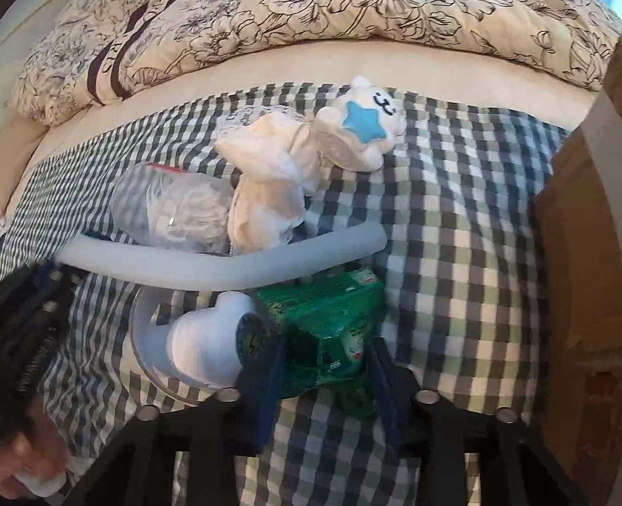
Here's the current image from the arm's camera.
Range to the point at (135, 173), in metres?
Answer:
0.172 m
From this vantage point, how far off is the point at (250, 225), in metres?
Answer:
0.155 m
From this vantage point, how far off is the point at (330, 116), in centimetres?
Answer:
15.0 cm
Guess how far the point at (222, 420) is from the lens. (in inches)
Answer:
2.5 in
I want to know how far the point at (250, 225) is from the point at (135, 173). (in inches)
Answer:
4.3 in
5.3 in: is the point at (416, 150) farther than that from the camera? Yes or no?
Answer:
Yes
